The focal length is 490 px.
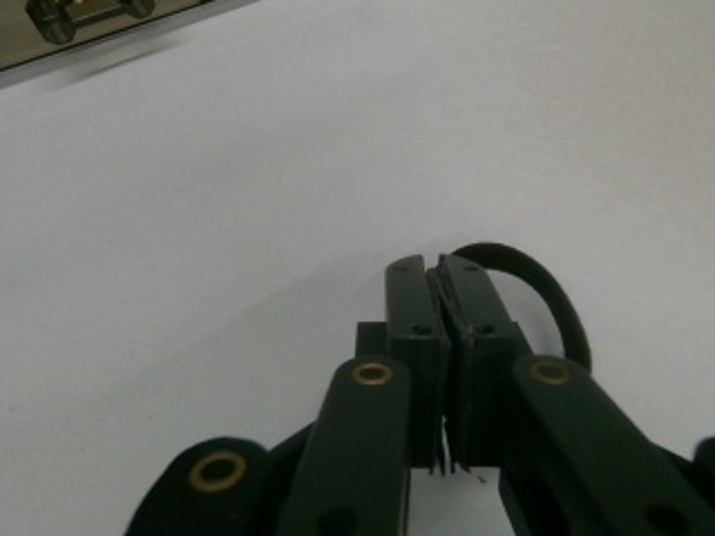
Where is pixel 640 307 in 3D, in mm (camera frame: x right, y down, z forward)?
(81, 11, 134)

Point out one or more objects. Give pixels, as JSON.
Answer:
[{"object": "black ring", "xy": [553, 293]}]

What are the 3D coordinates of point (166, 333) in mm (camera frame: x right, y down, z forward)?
(-49, 17, 126)

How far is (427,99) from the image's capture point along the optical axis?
0.165 m

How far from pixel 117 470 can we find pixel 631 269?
5.72 inches

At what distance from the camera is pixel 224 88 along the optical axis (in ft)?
0.535

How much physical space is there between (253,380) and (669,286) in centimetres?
12.0

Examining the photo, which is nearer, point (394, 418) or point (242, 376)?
point (394, 418)

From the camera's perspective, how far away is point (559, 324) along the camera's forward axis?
0.120 metres

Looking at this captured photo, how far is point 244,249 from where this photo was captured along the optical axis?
137 millimetres

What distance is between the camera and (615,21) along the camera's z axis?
0.616ft

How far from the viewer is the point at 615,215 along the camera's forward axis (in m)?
0.147

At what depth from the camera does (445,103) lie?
0.540 feet

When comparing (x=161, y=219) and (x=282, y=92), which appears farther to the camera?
(x=282, y=92)

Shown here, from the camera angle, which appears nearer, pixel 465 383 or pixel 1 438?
pixel 465 383

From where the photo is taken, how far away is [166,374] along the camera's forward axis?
4.79 inches

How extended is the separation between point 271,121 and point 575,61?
0.114 meters
